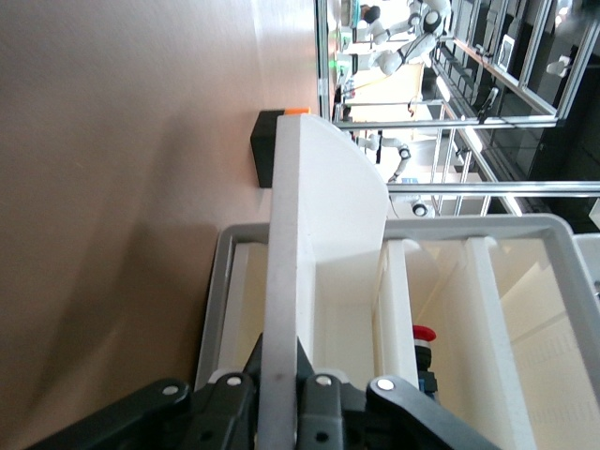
Which is farther away in this picture, the spot at x=231, y=155 or the wall at x=281, y=235? Answer: the spot at x=231, y=155
Identify the one closer to the camera: the spot at x=213, y=398 or the spot at x=438, y=224. Answer: the spot at x=213, y=398
Report the depth value at the spot at x=311, y=151. Answer: approx. 199 millimetres
What is the distance between the camera and the spot at x=22, y=405? Answer: approx. 126 millimetres
How far from the camera would you say the spot at x=87, y=352 is? Answer: approx. 157 millimetres
Please give distance of the spot at x=231, y=155 from the wall at x=281, y=235. Answer: approx. 226 millimetres
Depth reading at the spot at x=112, y=280? Answer: approx. 174 millimetres
In three-dimensional space, how far apart are the spot at x=87, y=352 and the spot at x=22, y=405? Answer: approx. 33 millimetres
